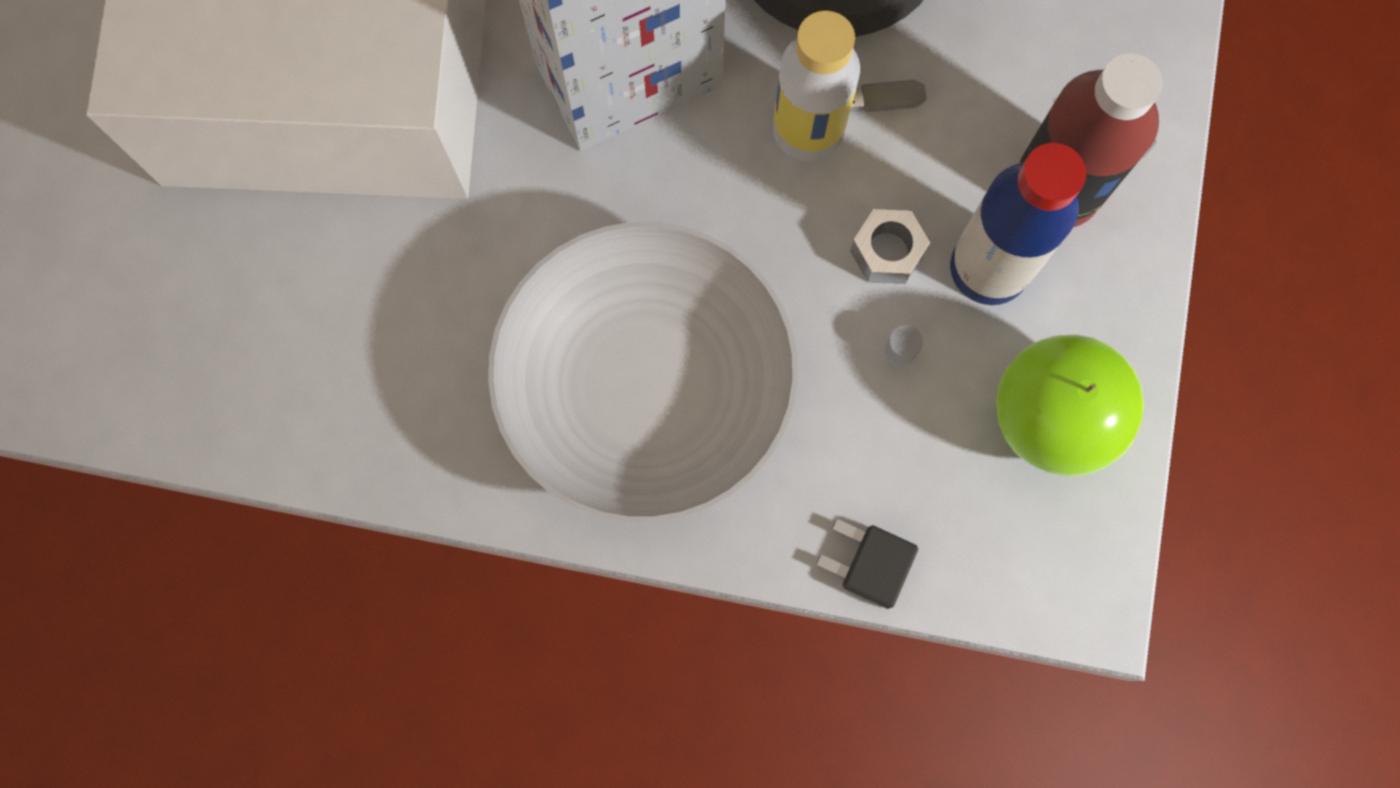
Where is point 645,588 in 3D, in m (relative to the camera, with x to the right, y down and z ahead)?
(-0.067, 0.240, 1.593)

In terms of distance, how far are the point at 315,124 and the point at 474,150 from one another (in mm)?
122

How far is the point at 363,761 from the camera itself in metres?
1.546

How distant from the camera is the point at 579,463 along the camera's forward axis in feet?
2.388

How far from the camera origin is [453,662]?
157.2 centimetres

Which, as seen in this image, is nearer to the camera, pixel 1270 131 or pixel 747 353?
pixel 747 353

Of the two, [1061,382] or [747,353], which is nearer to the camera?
[1061,382]

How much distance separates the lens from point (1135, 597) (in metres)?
0.724

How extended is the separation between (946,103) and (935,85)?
0.044 feet

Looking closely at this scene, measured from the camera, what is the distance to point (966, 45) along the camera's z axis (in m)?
0.801

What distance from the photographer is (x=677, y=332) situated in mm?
755

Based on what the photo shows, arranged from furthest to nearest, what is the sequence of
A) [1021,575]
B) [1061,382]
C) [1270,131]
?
[1270,131], [1021,575], [1061,382]

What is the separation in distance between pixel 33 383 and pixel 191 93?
20.5 cm

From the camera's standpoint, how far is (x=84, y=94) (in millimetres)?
793

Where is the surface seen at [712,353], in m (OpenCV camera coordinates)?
(0.007, -0.024, 0.751)

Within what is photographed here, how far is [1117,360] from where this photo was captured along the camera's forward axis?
689mm

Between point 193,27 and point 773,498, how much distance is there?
40.8cm
